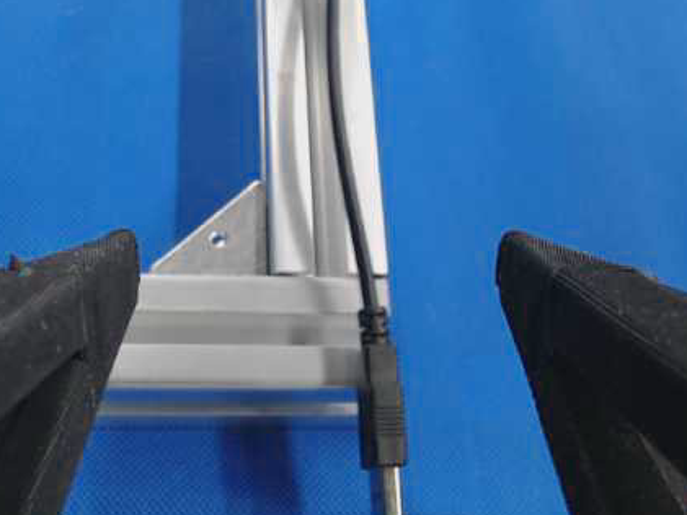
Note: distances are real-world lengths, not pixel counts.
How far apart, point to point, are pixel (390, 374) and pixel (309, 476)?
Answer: 4.3 centimetres.
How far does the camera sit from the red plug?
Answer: Not in frame.
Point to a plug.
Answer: (384, 435)
